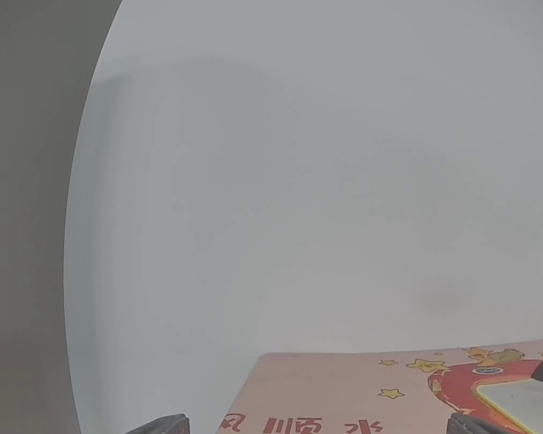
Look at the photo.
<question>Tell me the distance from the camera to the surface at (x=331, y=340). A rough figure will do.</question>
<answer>about 57 cm</answer>
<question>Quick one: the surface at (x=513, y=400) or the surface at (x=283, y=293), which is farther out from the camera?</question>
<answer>the surface at (x=283, y=293)</answer>
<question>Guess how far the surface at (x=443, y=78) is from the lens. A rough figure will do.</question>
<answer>about 70 cm</answer>
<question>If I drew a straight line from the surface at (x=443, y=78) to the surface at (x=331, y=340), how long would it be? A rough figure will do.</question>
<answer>about 79 cm</answer>
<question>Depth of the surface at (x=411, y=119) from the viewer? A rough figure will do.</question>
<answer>about 68 cm</answer>
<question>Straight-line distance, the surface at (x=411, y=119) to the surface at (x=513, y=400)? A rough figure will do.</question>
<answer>about 67 cm</answer>
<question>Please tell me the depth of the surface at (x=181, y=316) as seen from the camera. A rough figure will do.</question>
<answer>about 62 cm</answer>
